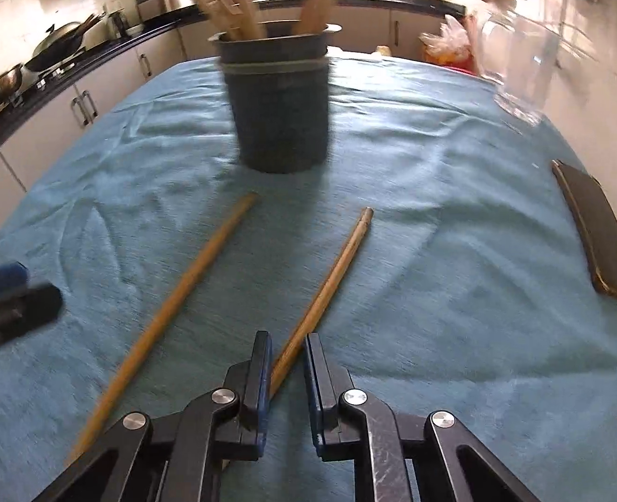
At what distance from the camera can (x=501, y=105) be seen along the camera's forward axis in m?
0.310

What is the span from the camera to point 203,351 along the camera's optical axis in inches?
5.10

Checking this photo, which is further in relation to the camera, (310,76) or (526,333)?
(310,76)

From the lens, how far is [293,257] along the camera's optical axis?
16.2cm

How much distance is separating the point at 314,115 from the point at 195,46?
5.192 feet

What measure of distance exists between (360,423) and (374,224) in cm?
12.5

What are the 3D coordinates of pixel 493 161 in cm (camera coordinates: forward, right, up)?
(21.9, 17.3, 8.4)

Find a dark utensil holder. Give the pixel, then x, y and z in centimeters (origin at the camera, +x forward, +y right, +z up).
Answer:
[280,110], at (16.5, -1.6, 8.8)

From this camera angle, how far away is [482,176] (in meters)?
0.205

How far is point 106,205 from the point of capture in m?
0.201

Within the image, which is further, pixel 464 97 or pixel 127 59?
pixel 127 59

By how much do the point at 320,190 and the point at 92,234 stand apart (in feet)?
0.592

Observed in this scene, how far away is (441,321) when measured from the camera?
135 millimetres

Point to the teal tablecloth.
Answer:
(452, 317)

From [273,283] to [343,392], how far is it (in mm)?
81

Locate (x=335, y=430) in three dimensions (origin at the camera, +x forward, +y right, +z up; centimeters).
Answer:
(7.0, 0.9, -5.0)

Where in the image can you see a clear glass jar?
(519, 67)

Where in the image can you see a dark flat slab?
(598,232)

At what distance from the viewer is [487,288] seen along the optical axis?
145mm

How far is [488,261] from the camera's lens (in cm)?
15.5

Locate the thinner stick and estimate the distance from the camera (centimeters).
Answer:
(340, 262), 15.5 centimeters

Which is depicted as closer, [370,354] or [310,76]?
[370,354]
